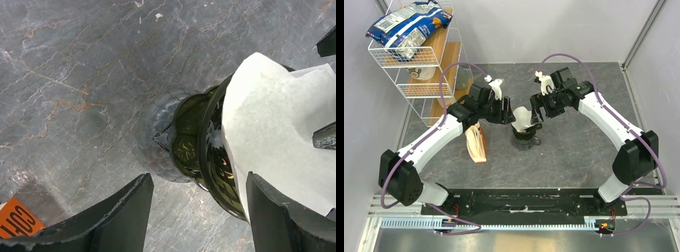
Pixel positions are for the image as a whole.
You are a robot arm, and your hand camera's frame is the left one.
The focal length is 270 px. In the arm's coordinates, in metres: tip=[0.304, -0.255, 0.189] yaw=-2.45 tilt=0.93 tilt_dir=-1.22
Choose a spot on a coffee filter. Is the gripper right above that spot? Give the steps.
Coffee filter: at (281, 133)
Going straight down, the gripper lands at: (138, 159)
Gap right in the picture ≈ 0.047 m
Gap up in the picture ≈ 0.026 m
Picture right, in the arm's axes = (cos(yaw), sin(yaw)) = (cos(-2.45), sin(-2.45)) = (-0.770, -0.638)
Picture up, in the arm's axes = (-sin(yaw), cos(yaw)) = (0.638, -0.770)
Move = gap right × picture right + gap up × picture up = 0.047 × (-0.770, -0.638) + 0.026 × (0.638, -0.770) = (-0.020, -0.050) m
Goal = tip + move = (0.304, -0.255) + (-0.020, -0.050) = (0.284, -0.305) m
Length of the move = √((-0.020)² + (-0.050)²) = 0.054 m
Lined up (within 0.02 m)? 0.054 ≥ 0.02, so no
